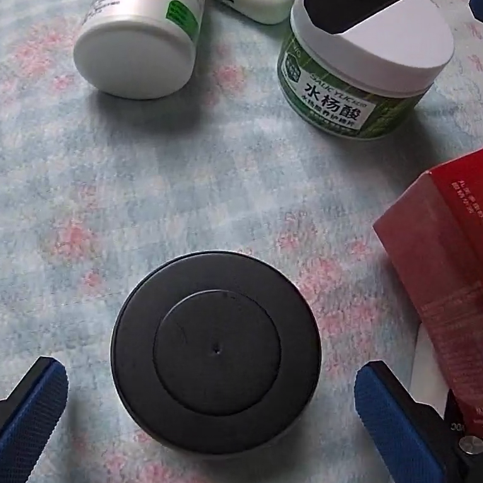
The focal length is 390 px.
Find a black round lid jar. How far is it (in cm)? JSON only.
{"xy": [214, 343], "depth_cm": 8.8}
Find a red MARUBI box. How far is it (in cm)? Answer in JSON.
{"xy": [466, 240], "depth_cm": 9.2}
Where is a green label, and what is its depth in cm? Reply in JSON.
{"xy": [179, 12], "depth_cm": 12.7}
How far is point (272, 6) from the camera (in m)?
0.165
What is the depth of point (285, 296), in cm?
9.3
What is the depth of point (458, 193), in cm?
9.6
